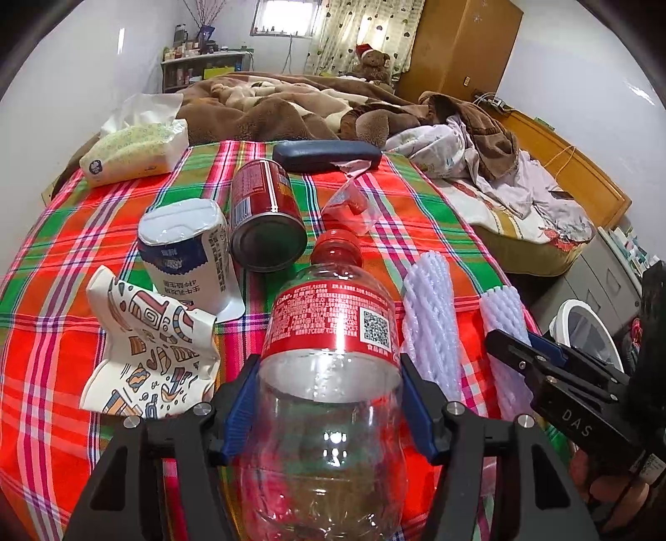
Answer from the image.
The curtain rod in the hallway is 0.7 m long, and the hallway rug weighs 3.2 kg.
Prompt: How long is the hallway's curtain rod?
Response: The hallway's curtain rod is 0.7 m long.

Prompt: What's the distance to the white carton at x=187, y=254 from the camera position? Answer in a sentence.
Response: The white carton at x=187, y=254 lies at roughly 10.7 cm from the camera.

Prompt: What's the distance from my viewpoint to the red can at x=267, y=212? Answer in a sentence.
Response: The estimated depth of the red can at x=267, y=212 from the camera is 14.1 cm.

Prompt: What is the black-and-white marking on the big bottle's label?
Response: It is a square QR code.

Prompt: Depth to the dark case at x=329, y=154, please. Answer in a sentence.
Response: The picture puts the dark case at x=329, y=154 at a depth of 27.4 cm.

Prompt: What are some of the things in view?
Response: Bottle, can, crushed cup, yogurt-style tub, tissue pack, black case, foam netting, bed, teddy bear

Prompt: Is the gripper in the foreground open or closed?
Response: Open, around the bottle

